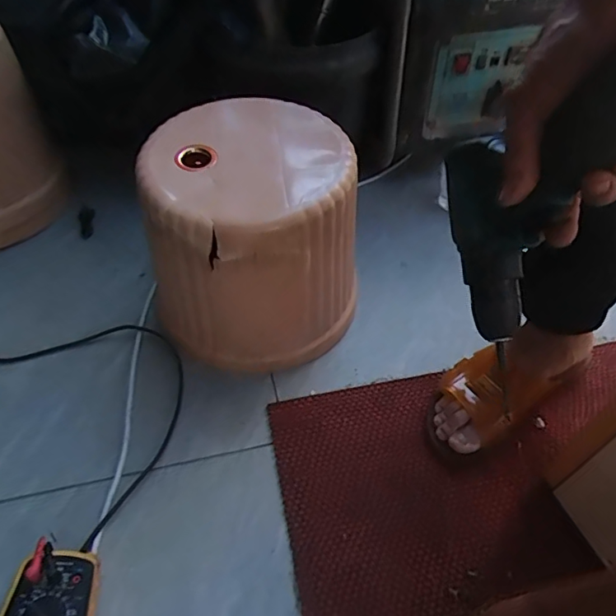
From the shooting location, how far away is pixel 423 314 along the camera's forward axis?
76.3 centimetres

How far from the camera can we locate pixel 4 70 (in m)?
0.712

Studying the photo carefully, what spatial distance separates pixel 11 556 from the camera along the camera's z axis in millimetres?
545

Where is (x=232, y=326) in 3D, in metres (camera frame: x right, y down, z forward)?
(-0.093, 0.023, 0.629)

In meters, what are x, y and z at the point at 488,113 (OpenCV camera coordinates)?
(0.310, -0.334, 0.878)

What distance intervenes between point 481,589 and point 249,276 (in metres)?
0.405

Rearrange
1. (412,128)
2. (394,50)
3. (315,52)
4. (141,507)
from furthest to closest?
(412,128) > (394,50) > (315,52) > (141,507)

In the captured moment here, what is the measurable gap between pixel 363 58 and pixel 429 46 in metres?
0.106

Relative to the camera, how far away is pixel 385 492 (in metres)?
0.591

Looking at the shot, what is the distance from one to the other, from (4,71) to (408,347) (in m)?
0.683

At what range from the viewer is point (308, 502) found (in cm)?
58.2

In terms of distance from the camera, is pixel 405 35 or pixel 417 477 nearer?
pixel 417 477

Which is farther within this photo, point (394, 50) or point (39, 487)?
point (394, 50)

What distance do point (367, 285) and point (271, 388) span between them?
0.230 metres

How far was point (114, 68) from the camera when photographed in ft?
2.331

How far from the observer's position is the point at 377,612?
0.516 m

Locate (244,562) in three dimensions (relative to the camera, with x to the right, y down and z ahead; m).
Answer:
(-0.068, 0.272, 0.547)

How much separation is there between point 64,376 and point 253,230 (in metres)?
0.352

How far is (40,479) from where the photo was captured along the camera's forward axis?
59.3cm

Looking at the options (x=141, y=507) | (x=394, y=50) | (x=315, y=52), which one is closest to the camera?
(x=141, y=507)

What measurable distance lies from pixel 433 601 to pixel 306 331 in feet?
1.082

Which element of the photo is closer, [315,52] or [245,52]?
[315,52]

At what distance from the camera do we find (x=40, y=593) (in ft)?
1.571
